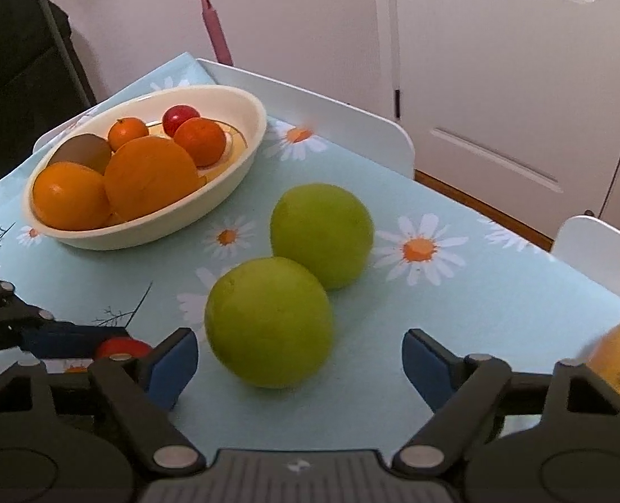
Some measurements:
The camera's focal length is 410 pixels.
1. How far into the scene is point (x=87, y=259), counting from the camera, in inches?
roughly 10.2in
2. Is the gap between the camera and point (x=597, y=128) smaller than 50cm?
nope
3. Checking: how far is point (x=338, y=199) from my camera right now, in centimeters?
roughly 19.8cm
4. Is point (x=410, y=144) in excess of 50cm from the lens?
nope
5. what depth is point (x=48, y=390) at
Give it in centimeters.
roughly 7.1cm
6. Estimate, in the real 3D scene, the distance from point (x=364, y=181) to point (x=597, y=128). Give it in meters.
roughly 0.954m
